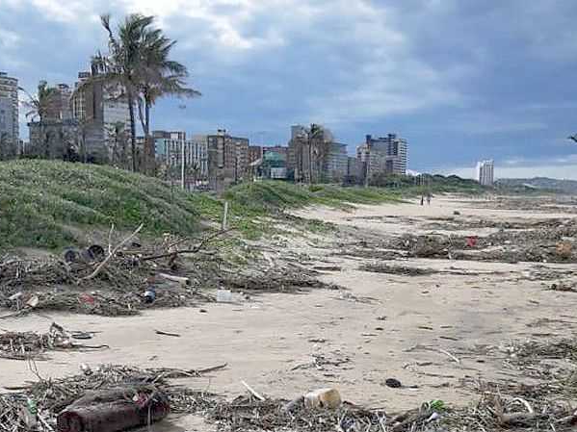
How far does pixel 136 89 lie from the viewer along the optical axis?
3192 centimetres

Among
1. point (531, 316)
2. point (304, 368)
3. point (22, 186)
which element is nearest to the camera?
point (304, 368)

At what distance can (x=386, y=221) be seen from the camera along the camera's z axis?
1405 inches

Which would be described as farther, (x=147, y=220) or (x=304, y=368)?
(x=147, y=220)

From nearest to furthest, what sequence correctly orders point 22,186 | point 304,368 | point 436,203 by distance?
point 304,368 < point 22,186 < point 436,203

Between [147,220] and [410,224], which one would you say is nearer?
[147,220]

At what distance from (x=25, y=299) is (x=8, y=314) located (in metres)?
0.47

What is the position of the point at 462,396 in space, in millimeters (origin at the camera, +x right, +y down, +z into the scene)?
(1451, 1507, 5348)

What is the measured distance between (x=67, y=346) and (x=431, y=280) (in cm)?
837

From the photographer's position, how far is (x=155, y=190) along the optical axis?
21.1 metres

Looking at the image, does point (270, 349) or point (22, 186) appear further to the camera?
point (22, 186)

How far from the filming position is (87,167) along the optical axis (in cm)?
2052

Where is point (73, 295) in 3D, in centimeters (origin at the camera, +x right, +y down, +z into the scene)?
(-300, 112, 915)

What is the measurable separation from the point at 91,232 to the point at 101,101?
902 inches

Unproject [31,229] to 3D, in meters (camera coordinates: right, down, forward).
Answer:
(-5.06, 0.27, 12.93)

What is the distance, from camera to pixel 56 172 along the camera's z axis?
1889 centimetres

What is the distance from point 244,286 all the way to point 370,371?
17.9ft

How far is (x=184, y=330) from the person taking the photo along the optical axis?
25.9 feet

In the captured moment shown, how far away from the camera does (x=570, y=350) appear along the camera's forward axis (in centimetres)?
712

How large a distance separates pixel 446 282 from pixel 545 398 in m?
7.83

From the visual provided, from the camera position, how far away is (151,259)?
444 inches

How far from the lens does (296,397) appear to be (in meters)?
5.14

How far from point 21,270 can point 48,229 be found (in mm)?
3897
